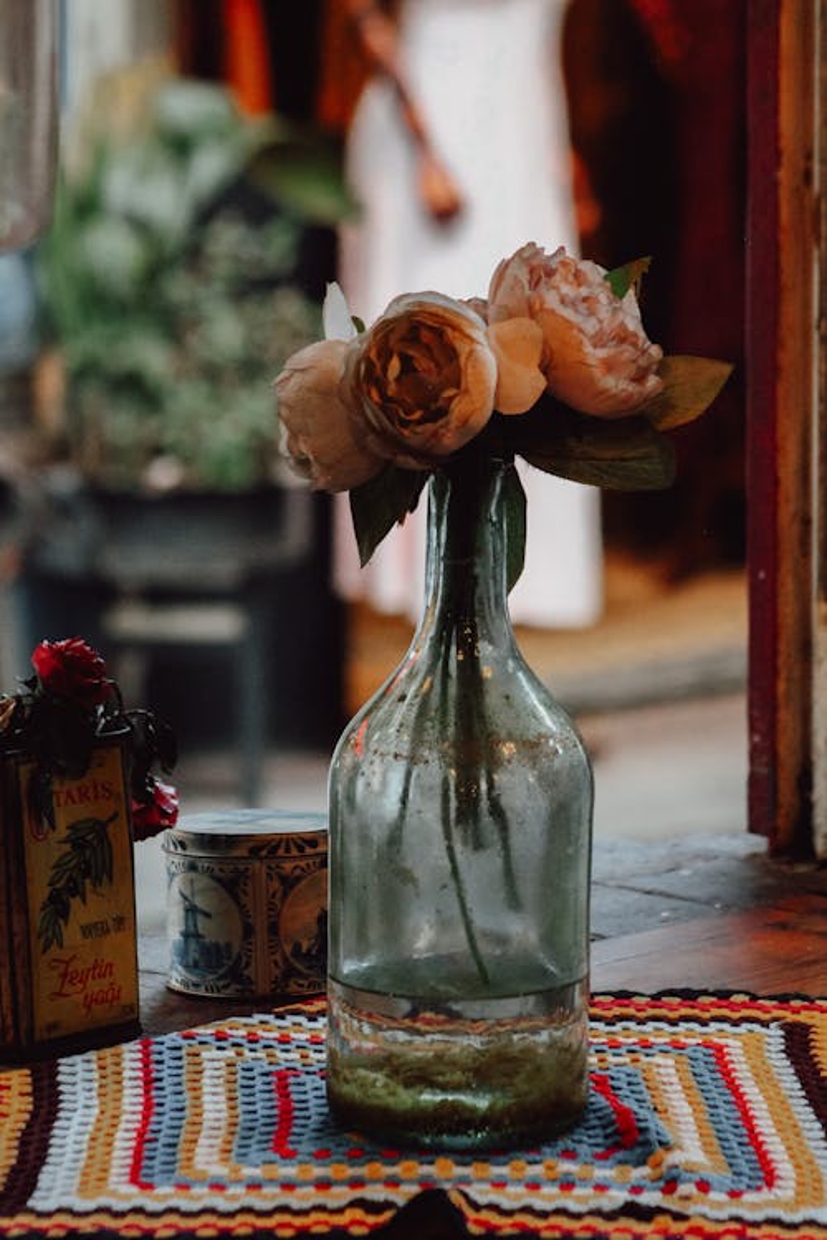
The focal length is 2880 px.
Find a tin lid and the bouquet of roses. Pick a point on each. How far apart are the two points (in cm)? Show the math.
Tin lid: at (243, 830), depth: about 144.4 cm
Bouquet of roses: at (492, 389), depth: about 117.8 cm
Offset across the image: about 23.1 cm
Depth offset = 144.4 - 117.8 = 26.6 cm
Distance = sqrt(offset across the image^2 + depth offset^2) = sqrt(23.1^2 + 26.6^2) = 35.2 cm
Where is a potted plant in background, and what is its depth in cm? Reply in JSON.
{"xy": [176, 352], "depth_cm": 428.1}
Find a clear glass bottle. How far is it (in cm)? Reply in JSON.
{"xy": [462, 870], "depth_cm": 122.9}
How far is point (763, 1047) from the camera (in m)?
1.36
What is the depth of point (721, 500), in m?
5.13
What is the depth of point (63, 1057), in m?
1.35
